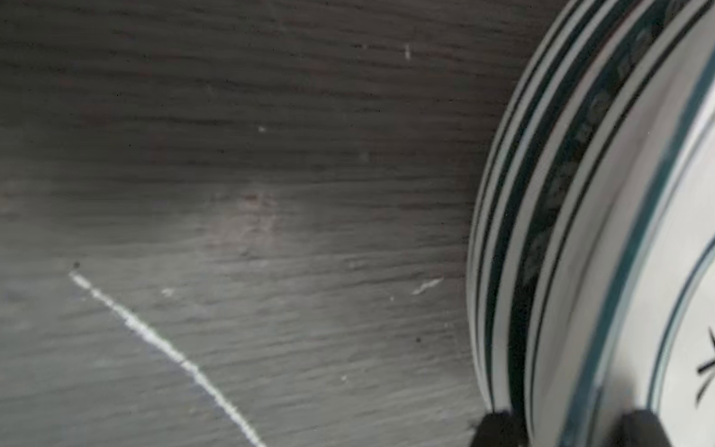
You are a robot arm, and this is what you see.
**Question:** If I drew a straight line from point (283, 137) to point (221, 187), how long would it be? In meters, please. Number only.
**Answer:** 0.015

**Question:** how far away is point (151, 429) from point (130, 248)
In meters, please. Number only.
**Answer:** 0.042

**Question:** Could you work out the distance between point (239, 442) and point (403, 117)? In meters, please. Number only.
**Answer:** 0.082

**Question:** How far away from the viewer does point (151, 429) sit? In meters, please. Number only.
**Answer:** 0.162

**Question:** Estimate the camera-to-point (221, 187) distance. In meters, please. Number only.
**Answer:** 0.140

